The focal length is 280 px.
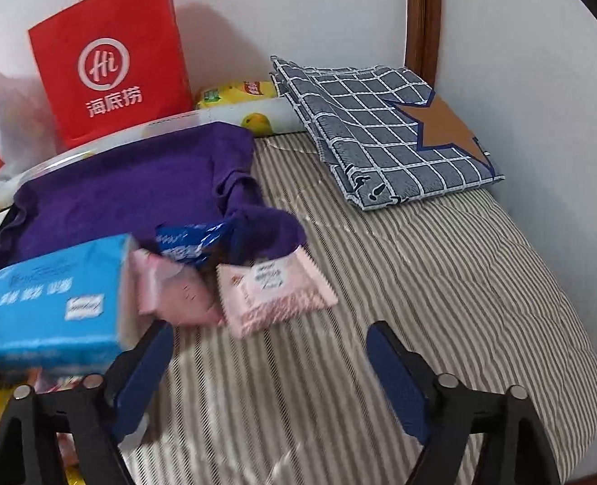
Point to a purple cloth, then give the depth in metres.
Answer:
[125,192], 0.285 metres

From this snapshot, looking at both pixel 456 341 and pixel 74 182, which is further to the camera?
pixel 74 182

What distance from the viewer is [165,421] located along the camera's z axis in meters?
0.13

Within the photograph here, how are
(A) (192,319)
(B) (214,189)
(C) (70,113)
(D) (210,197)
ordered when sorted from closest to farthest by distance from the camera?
(A) (192,319) < (B) (214,189) < (D) (210,197) < (C) (70,113)

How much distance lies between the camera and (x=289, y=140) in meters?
0.38

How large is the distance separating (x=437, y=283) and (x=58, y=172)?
0.49 metres

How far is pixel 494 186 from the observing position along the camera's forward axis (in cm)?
35.1

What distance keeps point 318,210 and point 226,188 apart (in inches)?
3.65

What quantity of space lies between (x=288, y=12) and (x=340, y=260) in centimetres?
46.7

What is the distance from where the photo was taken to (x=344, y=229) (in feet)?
0.84

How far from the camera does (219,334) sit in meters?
0.18

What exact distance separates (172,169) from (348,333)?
27.5 centimetres

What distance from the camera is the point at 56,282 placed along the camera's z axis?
0.427 feet

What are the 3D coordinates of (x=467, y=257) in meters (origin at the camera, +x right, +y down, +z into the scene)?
(0.165, 0.014, 0.236)

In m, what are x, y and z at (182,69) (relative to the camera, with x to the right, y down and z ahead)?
(-0.159, -0.251, 0.318)

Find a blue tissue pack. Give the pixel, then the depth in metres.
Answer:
(56, 305), 0.120 metres

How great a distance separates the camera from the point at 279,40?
42.3 cm

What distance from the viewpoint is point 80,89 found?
0.27 m

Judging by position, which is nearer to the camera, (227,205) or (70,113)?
(227,205)

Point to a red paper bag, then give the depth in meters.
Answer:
(112, 60), 0.264 meters
